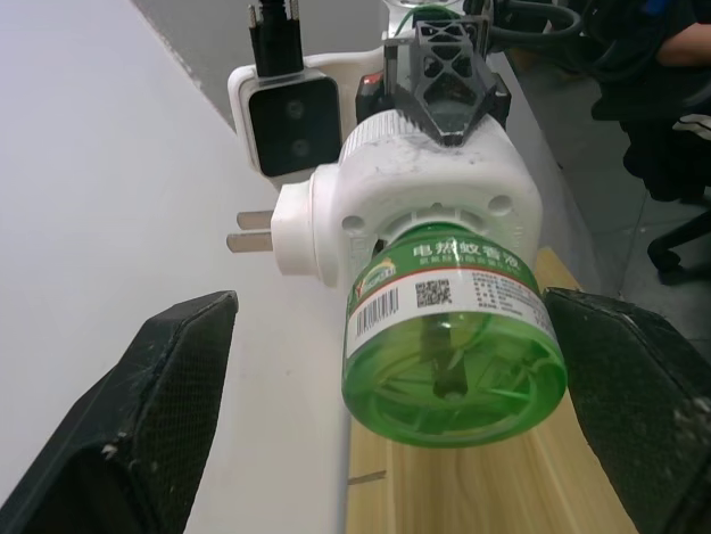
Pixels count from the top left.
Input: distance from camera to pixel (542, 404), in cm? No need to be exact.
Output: 9 centimetres
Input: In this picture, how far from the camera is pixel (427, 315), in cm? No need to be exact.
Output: 7 centimetres
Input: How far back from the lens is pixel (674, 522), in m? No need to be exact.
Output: 0.06 metres
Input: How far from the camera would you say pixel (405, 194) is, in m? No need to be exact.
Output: 0.10 metres
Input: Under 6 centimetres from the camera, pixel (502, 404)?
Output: No
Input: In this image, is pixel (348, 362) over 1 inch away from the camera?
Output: Yes
